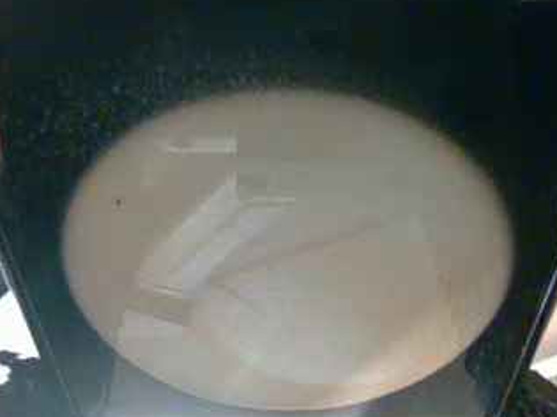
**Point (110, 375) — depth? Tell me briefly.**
Roughly 9.0 centimetres from the viewpoint.

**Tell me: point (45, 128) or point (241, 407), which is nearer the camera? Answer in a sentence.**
The nearer one is point (45, 128).

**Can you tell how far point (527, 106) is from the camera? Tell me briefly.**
Depth: 6.4 centimetres.

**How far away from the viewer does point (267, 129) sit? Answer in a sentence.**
That's 6.5 centimetres.

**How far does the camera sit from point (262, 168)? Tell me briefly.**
Estimated at 6.8 centimetres.

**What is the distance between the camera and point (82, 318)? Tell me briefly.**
Maybe 8.2 centimetres.

